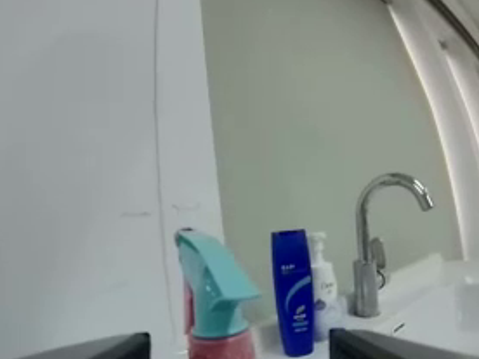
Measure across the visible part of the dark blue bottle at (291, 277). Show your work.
Real size ≈ 17.4 cm
Edge pixels: (288, 230), (298, 355)
Size in pixels = √((298 − 288)² + (355 − 230)²) = 125 px
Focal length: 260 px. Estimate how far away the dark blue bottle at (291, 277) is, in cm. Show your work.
Distance = focal length × real size ÷ size in pixels = 260 × 17.4 ÷ 125 = 36.2 cm
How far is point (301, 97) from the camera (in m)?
0.752
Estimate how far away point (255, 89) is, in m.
0.675
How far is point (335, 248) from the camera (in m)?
0.698
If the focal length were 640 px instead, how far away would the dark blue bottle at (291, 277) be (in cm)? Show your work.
Distance = focal length × real size ÷ size in pixels = 640 × 17.4 ÷ 125 = 89.1 cm
